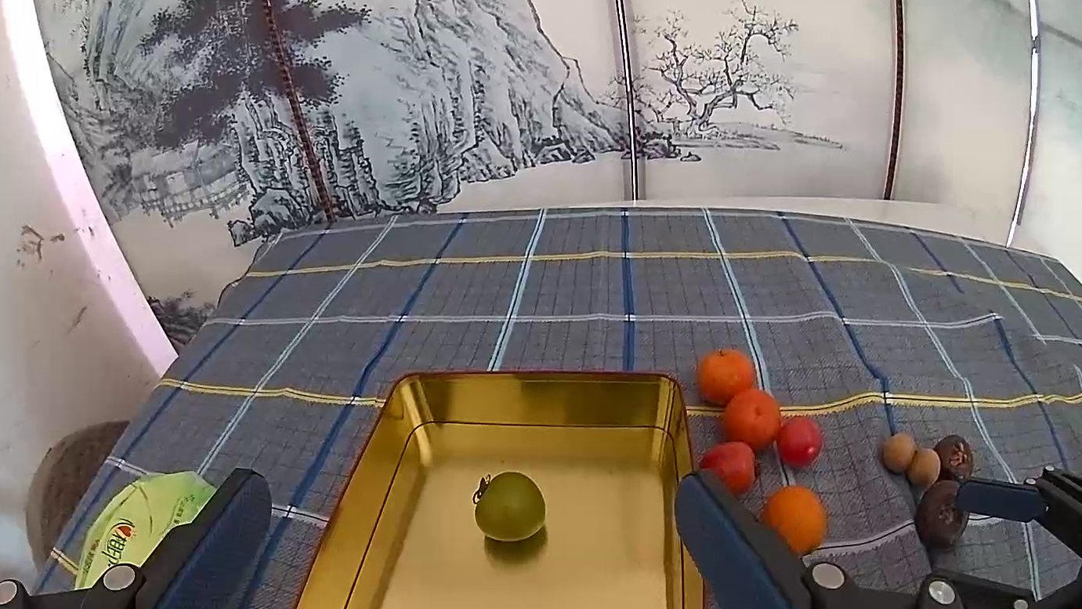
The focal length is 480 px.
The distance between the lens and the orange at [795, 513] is 189mm.
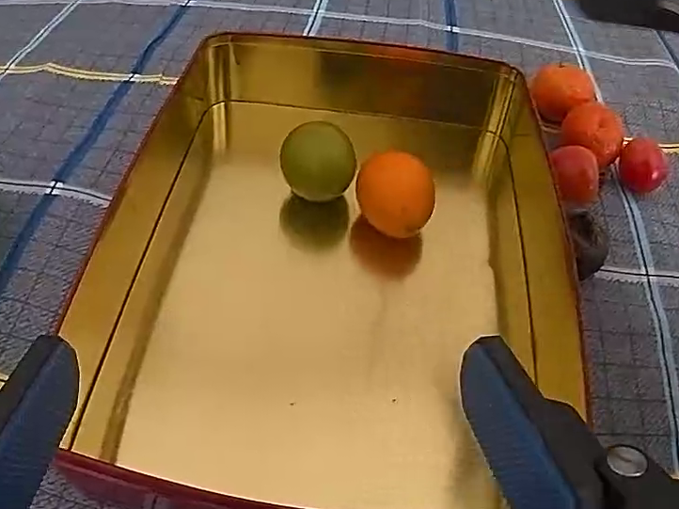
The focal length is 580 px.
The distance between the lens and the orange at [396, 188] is 253mm.
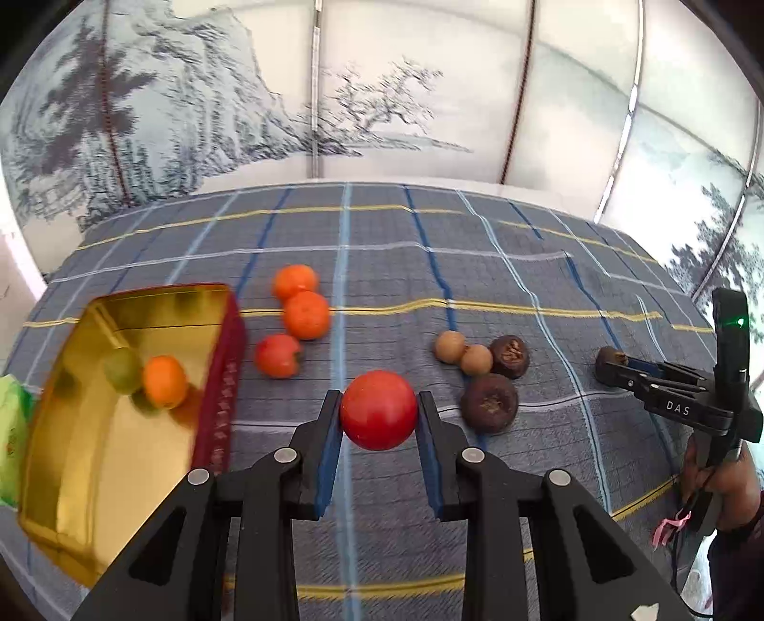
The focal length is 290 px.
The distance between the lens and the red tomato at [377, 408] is 97mm.
